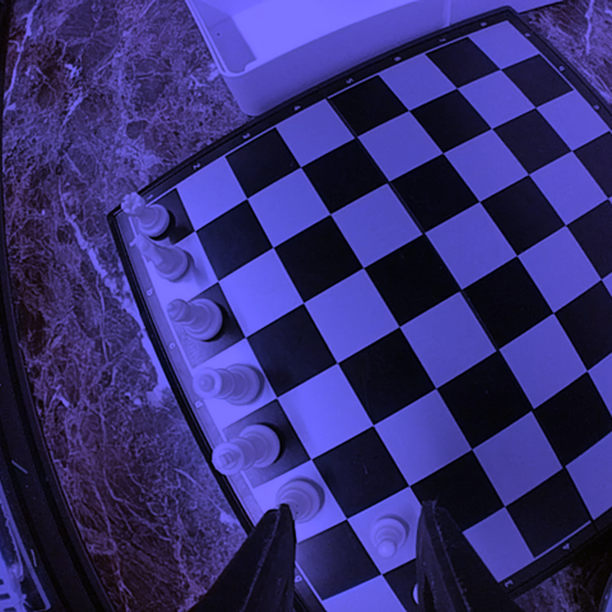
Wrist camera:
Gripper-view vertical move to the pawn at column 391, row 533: down
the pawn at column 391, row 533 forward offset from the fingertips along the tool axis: 5 cm
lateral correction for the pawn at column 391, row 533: right
